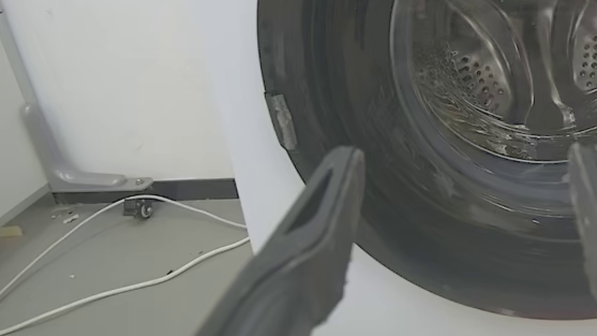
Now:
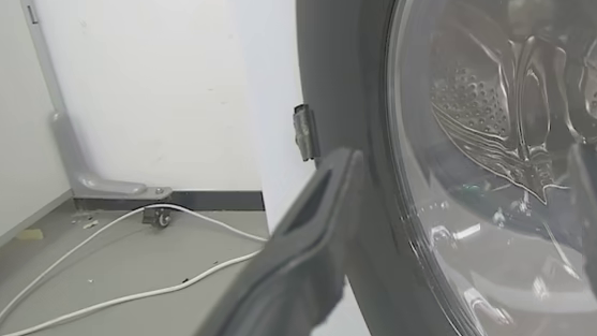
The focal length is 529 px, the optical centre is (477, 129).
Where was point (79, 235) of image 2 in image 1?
[60, 230]
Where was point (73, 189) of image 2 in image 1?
[50, 183]
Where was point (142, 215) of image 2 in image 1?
[122, 207]
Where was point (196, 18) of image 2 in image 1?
[167, 3]
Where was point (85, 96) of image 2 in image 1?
[56, 87]
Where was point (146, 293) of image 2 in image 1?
[130, 287]
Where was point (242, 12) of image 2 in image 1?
out of view
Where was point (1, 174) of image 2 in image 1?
out of view
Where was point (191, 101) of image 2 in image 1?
[167, 89]
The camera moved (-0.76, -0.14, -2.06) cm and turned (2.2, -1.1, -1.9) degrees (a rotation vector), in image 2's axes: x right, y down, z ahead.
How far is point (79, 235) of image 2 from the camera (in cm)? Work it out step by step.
Match in image 1: (60, 230)
Lens distortion: too large to triangulate
Depth by eye ≈ 112.6 cm
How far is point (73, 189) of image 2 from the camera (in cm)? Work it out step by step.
Match in image 1: (50, 183)
Lens distortion: too large to triangulate
Depth by eye ≈ 115.7 cm
